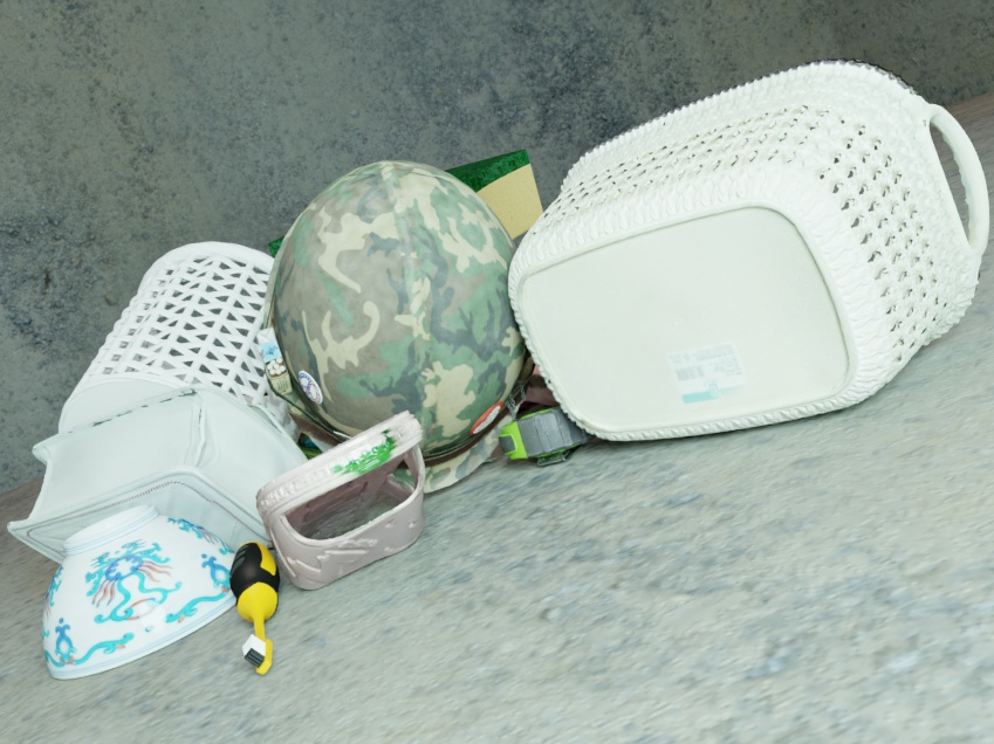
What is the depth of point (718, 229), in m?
0.552
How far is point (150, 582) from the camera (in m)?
0.673
